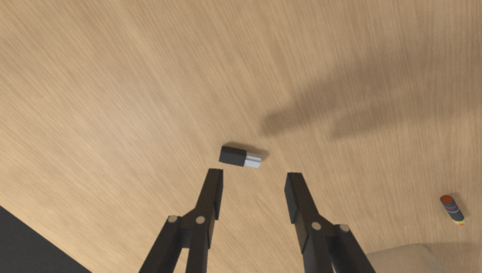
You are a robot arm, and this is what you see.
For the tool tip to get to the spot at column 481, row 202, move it 10.0 inches to the right, 2.6 inches down and 1.8 inches forward.
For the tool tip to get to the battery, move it 8.5 inches to the right, 2.7 inches down and 1.4 inches forward.
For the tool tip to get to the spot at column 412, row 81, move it 5.1 inches to the right, 2.5 inches up and 2.1 inches forward.
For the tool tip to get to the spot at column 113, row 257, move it 7.7 inches to the left, 7.5 inches down and 1.5 inches forward.
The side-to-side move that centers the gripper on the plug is 0.5 inches to the left.
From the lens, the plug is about 7.5 inches away.
